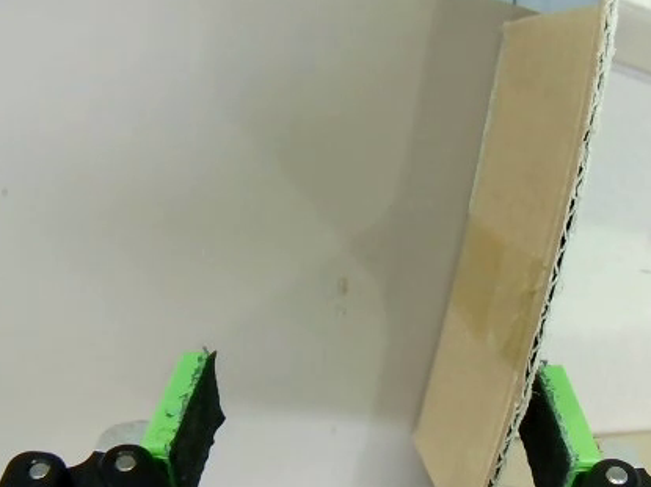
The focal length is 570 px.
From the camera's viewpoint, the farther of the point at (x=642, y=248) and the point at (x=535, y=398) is the point at (x=642, y=248).
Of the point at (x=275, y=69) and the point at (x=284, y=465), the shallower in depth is the point at (x=275, y=69).
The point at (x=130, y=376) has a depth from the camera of 31.0 cm.
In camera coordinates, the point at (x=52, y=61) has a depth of 26.2 cm.
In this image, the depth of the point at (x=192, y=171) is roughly 28.7 cm.
